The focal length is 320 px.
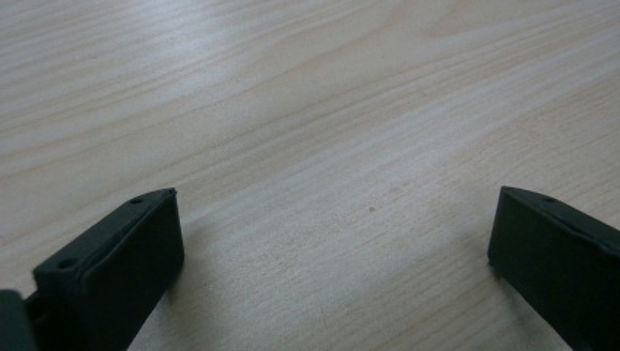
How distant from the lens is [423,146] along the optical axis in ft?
0.476

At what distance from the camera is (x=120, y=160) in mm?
143

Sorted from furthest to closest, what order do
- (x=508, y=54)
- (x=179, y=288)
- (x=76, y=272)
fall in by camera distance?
(x=508, y=54)
(x=179, y=288)
(x=76, y=272)

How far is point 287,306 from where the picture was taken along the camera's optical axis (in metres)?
0.114

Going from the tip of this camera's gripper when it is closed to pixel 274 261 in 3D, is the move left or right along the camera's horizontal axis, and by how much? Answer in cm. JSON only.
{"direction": "left", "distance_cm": 2.3}

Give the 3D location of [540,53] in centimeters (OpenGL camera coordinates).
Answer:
(12.7, 6.8, -17.4)

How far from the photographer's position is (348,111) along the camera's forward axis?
6.08 inches

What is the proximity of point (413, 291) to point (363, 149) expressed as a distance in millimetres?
63

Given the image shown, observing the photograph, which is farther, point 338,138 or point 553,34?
point 553,34

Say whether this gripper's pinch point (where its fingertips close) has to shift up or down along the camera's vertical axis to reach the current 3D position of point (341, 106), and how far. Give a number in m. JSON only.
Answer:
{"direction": "up", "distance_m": 0.042}

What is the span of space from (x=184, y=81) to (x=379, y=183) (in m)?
0.112

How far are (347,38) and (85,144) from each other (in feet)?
0.472

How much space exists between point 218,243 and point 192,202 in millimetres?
22

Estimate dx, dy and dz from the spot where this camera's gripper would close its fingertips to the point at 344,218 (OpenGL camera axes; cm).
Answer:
(0.4, -1.0, -1.6)

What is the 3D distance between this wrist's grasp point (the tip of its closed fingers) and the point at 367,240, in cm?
2.5

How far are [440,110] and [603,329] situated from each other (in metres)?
0.111

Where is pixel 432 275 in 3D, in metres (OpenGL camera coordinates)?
(0.046, -0.038, -0.119)

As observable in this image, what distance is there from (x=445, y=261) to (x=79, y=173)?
159 mm

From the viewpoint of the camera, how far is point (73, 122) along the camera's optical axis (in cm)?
15.2

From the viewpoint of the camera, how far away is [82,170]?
0.140 metres

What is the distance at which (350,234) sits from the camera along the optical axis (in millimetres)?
126

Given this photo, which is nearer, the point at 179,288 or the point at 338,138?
the point at 179,288

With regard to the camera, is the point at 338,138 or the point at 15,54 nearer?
the point at 338,138

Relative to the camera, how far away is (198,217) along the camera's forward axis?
130mm

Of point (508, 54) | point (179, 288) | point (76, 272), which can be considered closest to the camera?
point (76, 272)

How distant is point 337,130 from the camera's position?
149 millimetres

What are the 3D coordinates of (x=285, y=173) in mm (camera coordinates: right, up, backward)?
(-11, 1, -139)
